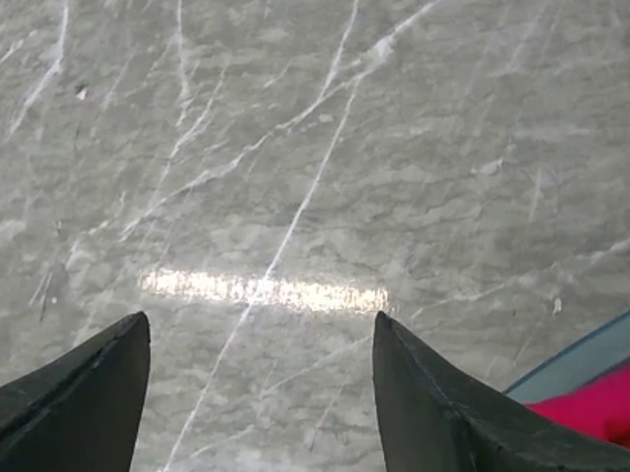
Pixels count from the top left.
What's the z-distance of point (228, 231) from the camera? Looks like 38.9 cm.
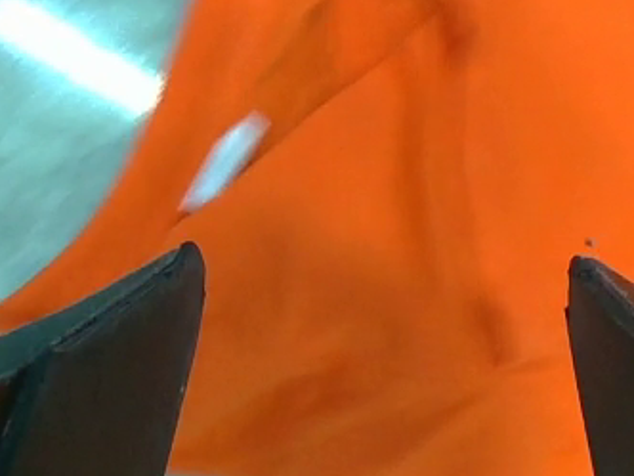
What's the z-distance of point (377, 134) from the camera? Looks like 27.7 cm.
